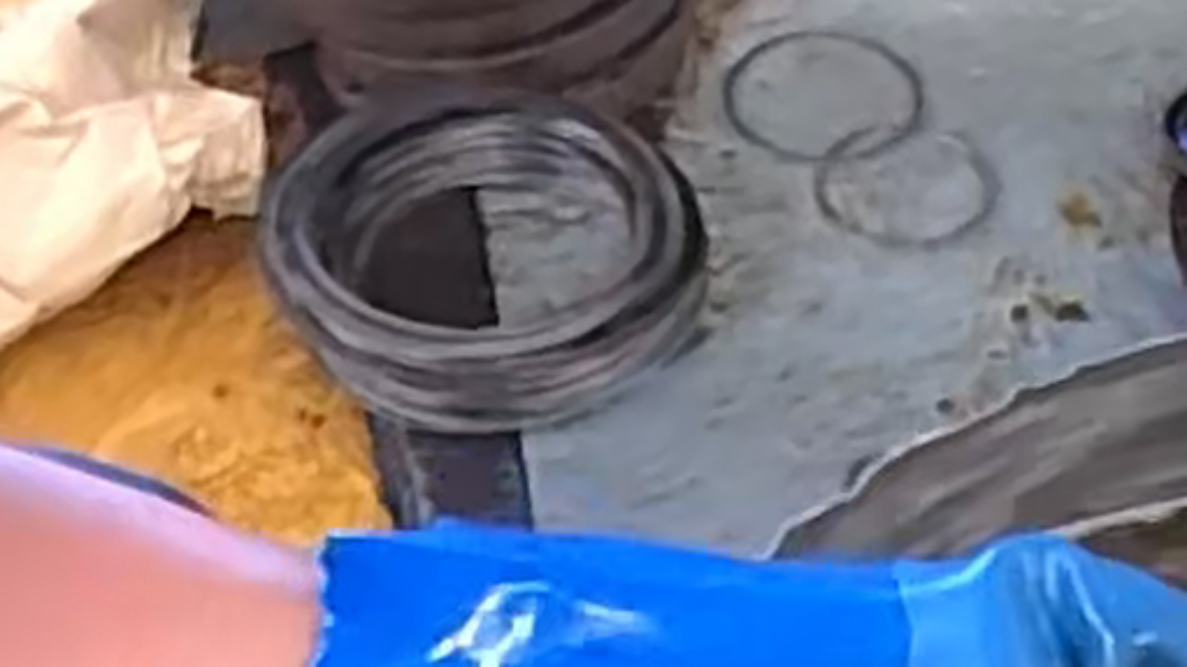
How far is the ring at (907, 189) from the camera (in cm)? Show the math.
Endpoints: (814, 201), (999, 179)
Real size ~ 11.3 cm
Size in pixels = sqrt((999 - 814)**2 + (201 - 179)**2) = 186 px
Focal length ~ 1820 px
Depth = focal length * real size / size in pixels = 1820 * 11.3 / 186 = 110.6 cm
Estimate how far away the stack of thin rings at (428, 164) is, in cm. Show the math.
Endpoints: (262, 261), (708, 261)
Real size ~ 23.6 cm
Size in pixels = 708 - 262 = 446 px
Depth = focal length * real size / size in pixels = 1820 * 23.6 / 446 = 96.3 cm
